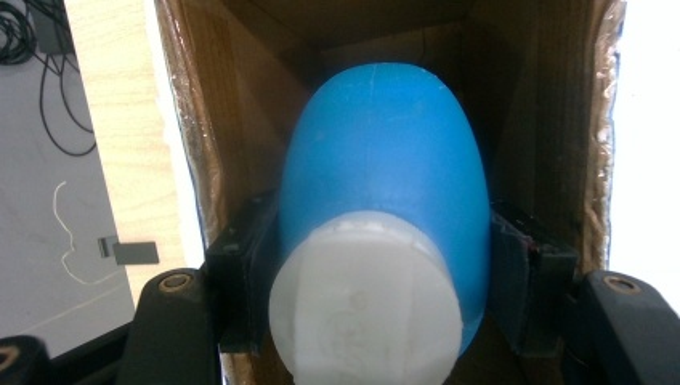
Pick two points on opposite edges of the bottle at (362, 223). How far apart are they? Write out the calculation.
True size ≈ 4.9 cm
Edges: (280, 221), (487, 228)
Size in pixels = sqrt((487 - 280)^2 + (228 - 221)^2) = 207 px
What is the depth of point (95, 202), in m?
1.14
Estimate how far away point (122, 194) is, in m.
0.32
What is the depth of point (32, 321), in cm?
128.6
